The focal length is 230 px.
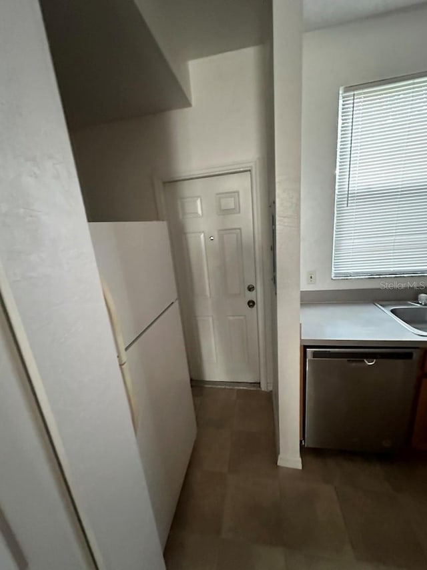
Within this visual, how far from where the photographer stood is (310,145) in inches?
67.7

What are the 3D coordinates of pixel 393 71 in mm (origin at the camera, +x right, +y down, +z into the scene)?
(1197, -1420, 1525)

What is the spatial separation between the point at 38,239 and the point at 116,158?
1.87 meters

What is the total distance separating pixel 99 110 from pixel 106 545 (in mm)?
2382

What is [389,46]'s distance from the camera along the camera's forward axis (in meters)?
1.50

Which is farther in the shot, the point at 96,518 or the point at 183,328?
the point at 183,328

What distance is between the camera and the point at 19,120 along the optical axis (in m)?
0.43

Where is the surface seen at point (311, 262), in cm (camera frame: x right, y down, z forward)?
(82, -19, 192)

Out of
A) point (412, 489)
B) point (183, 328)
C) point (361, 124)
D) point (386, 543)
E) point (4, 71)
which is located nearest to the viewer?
point (4, 71)

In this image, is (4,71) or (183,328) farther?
(183,328)

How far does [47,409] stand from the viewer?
1.53 ft

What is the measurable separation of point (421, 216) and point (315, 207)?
0.76 meters

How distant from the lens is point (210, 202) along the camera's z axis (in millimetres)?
1938

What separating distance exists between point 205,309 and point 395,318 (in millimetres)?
1466

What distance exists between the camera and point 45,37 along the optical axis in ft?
1.68

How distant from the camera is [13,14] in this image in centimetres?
43

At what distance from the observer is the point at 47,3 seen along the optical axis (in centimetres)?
96

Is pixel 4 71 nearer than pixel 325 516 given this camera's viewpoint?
Yes

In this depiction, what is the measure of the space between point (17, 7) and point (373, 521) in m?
2.32

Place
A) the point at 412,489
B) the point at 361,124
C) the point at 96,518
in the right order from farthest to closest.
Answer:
the point at 361,124 → the point at 412,489 → the point at 96,518

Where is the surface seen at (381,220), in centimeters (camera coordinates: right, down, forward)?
(130, -50, 178)

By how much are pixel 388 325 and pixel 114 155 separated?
96.1 inches

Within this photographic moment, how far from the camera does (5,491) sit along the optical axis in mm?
395
